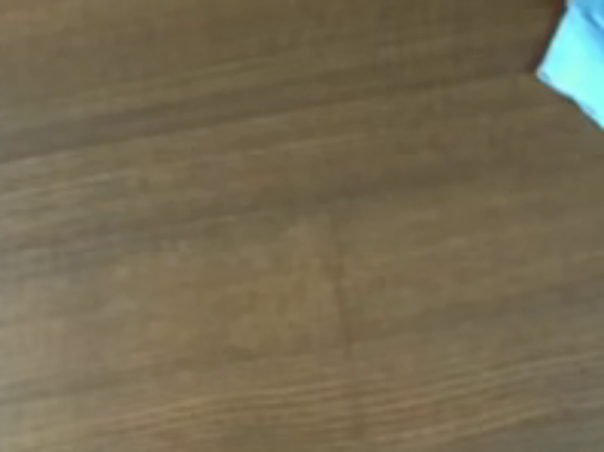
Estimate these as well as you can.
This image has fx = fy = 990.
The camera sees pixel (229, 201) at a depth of 0.419 m.
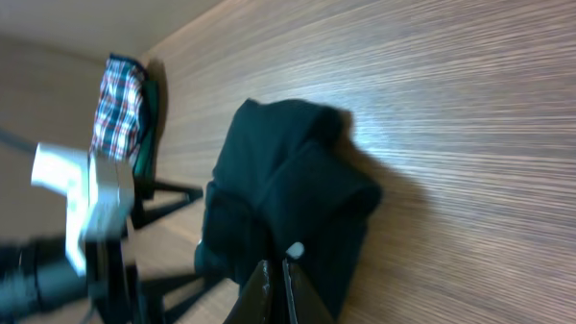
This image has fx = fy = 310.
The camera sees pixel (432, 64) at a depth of 0.237 m.
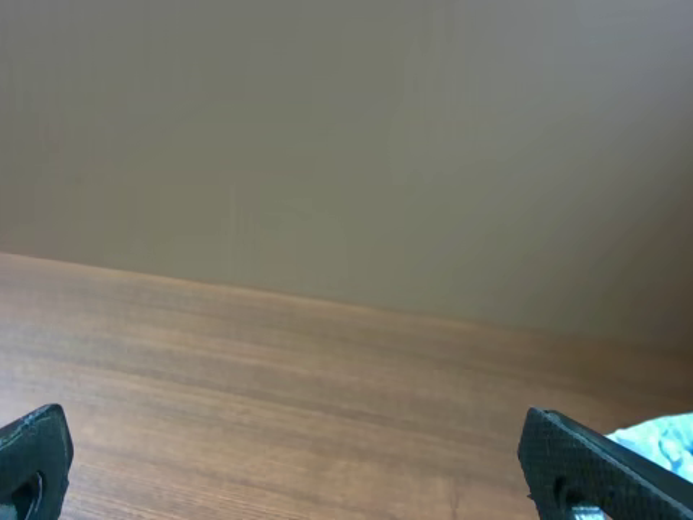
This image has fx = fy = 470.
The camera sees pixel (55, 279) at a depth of 0.621 m.
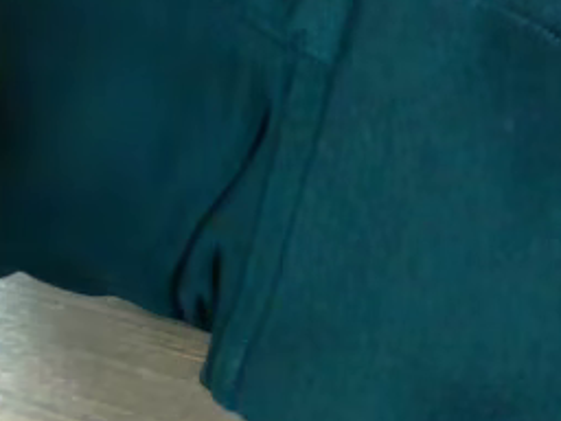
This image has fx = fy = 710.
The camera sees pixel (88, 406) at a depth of 0.215 m.
